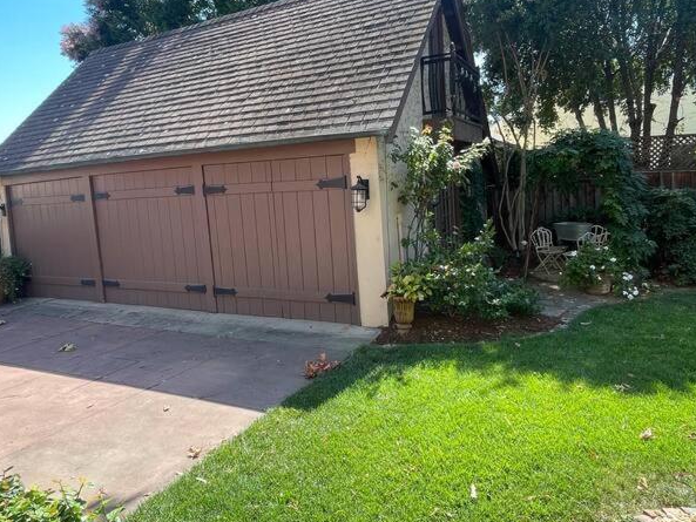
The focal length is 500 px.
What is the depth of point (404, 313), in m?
6.109
